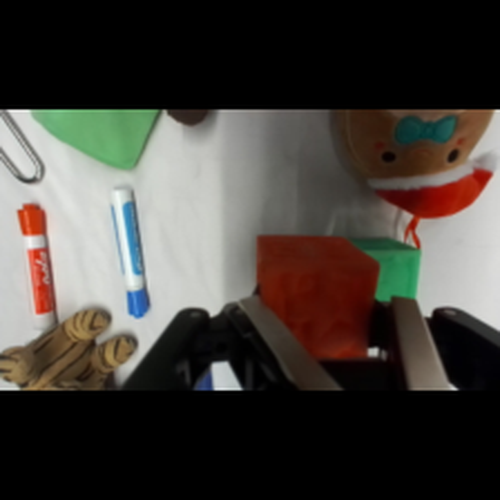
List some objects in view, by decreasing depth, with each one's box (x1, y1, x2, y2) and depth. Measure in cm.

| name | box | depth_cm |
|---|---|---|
| blue object | [127, 290, 150, 319] | 26.5 |
| brown striped plush toy | [0, 310, 136, 391] | 25.9 |
| red marker | [18, 205, 58, 330] | 25.3 |
| metal carabiner | [0, 109, 45, 183] | 24.5 |
| blue marker | [112, 188, 150, 319] | 24.3 |
| green cloth | [31, 109, 158, 170] | 22.3 |
| green block | [350, 239, 422, 301] | 21.0 |
| gingerbread plush toy | [335, 109, 498, 230] | 17.8 |
| blue object | [395, 116, 458, 145] | 16.9 |

